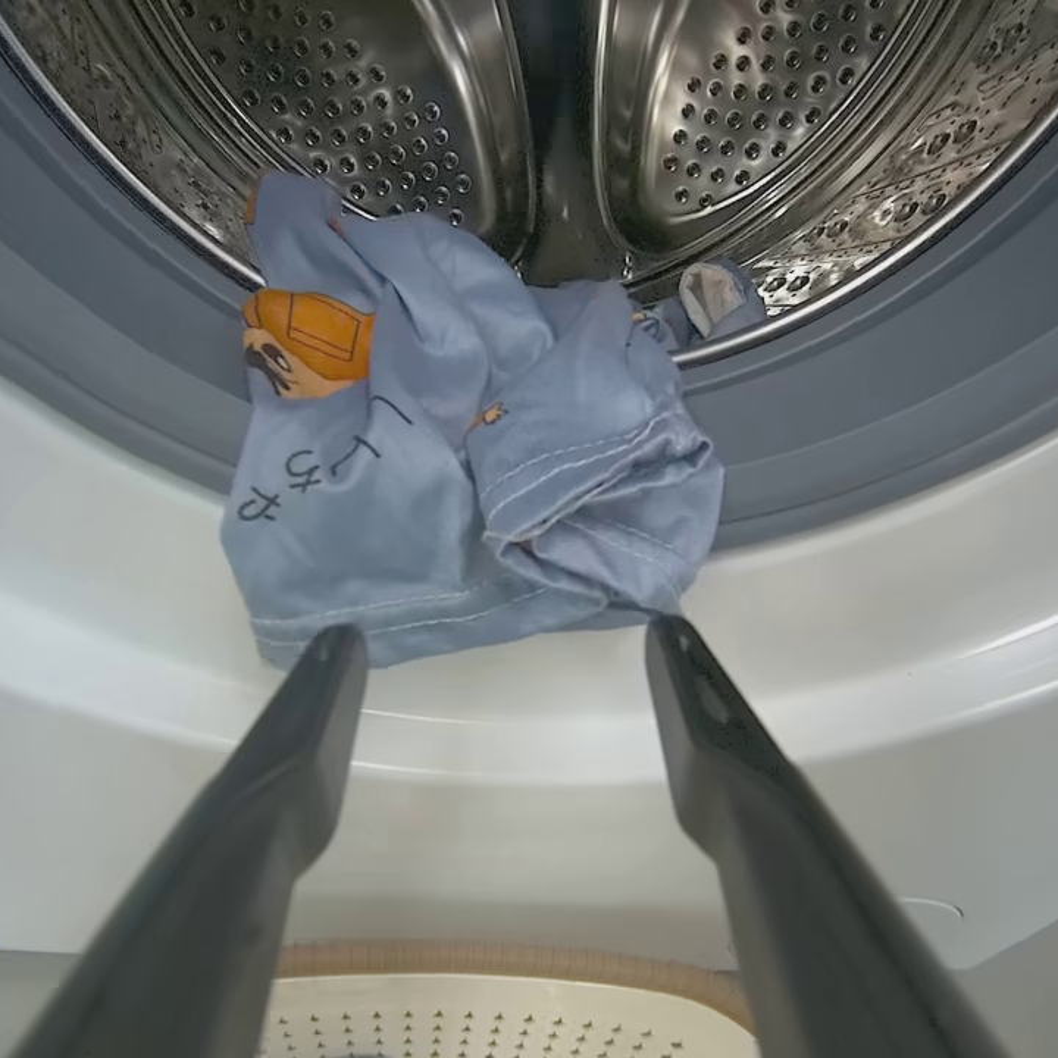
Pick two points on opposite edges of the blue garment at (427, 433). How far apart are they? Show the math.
Real size ≈ 10.2 cm
Edge pixels: (252, 417), (715, 460)
Size in the image = √((715 - 252)² + (460 - 417)²) = 465 px
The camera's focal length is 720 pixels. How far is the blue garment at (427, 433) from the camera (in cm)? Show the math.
Distance from the camera = focal length · real size / size in the image = 720 · 10.2 / 465 = 15.8 cm
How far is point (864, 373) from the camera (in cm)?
17.0
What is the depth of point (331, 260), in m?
0.19
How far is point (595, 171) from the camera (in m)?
0.42
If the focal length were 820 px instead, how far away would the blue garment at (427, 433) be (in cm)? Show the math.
Distance from the camera = focal length · real size / size in the image = 820 · 10.2 / 465 = 18.0 cm
